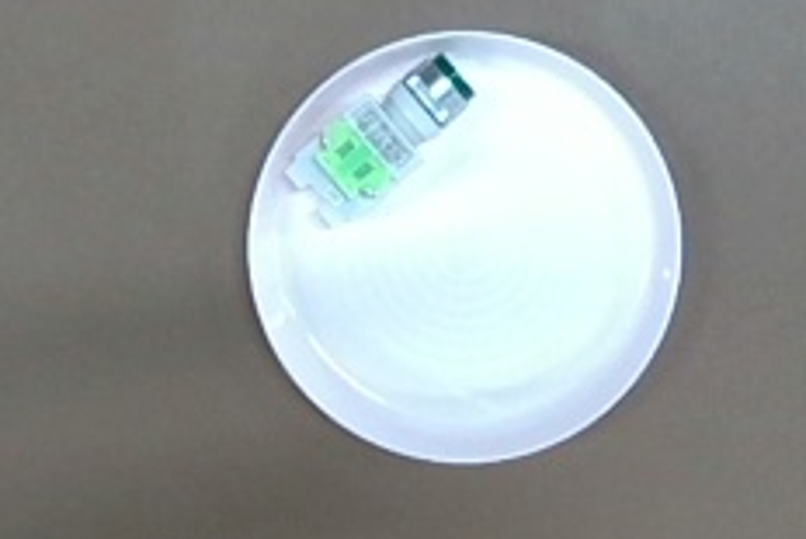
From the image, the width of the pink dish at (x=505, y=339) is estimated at 18.5 centimetres.
